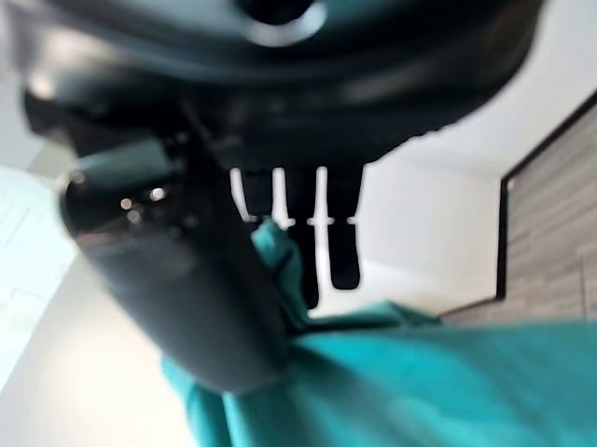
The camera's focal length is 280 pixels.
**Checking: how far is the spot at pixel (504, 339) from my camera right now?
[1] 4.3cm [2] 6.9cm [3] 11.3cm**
[3]

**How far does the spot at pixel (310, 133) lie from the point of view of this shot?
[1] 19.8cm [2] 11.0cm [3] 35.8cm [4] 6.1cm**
[4]

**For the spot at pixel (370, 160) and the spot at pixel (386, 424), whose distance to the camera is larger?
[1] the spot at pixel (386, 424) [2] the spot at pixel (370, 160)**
[1]

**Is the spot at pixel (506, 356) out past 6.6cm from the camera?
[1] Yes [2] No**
[1]

